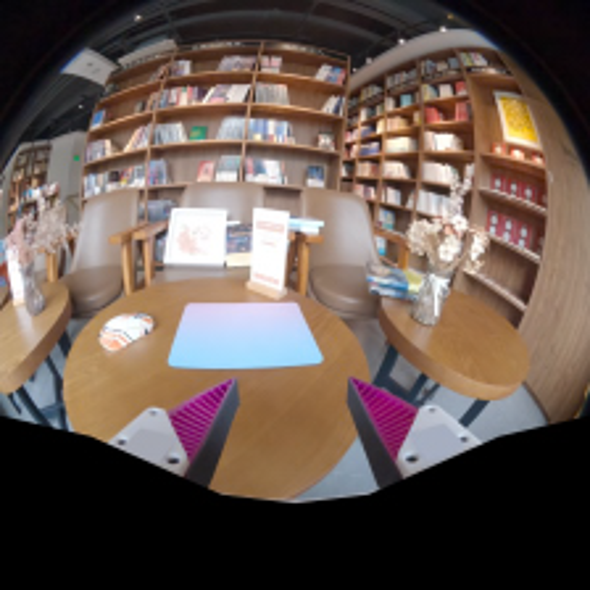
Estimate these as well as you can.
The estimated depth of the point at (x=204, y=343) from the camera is 37 centimeters.
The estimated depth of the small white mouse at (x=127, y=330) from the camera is 33 centimeters.
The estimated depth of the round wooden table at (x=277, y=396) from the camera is 30 centimeters.
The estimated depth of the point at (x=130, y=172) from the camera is 143 centimeters.
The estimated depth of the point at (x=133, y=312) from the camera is 42 centimeters.
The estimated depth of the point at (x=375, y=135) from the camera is 257 centimeters.
